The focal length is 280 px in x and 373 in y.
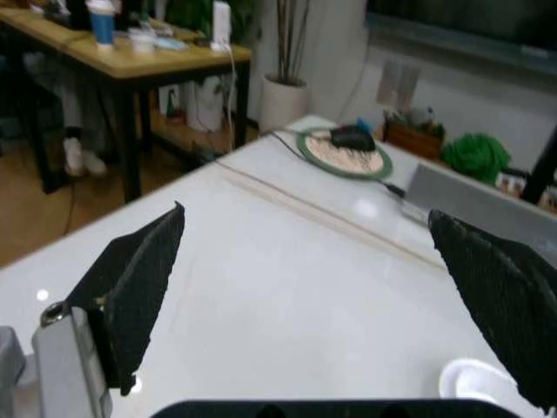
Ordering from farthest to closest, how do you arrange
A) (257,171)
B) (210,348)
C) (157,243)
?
1. (257,171)
2. (210,348)
3. (157,243)

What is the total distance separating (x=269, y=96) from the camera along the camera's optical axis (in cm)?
218.5

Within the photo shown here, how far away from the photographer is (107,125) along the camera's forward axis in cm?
180.6

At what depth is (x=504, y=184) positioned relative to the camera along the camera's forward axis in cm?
164.0

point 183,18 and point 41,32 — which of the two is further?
point 183,18

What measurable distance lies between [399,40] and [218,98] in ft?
4.873

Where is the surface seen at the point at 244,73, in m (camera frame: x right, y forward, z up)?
(-0.173, 1.529, 0.547)

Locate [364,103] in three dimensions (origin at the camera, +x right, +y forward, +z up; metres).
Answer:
(0.707, 2.271, 0.635)

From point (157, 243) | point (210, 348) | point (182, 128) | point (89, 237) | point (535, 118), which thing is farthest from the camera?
point (182, 128)

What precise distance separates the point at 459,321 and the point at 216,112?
2476 millimetres

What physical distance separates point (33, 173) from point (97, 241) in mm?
1963

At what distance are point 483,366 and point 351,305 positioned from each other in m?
0.131

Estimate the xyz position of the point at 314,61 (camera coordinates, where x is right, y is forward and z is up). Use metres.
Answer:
(0.327, 2.406, 0.939)

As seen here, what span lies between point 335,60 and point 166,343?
92.68 inches

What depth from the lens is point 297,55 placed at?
7.697ft

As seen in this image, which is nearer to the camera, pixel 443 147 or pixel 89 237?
pixel 89 237

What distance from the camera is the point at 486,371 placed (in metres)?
0.272

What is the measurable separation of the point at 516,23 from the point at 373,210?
1.825 m

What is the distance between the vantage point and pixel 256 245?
36.6 centimetres

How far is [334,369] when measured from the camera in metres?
0.259

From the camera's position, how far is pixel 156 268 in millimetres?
97

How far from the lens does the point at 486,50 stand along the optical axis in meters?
1.690

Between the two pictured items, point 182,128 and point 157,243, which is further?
point 182,128
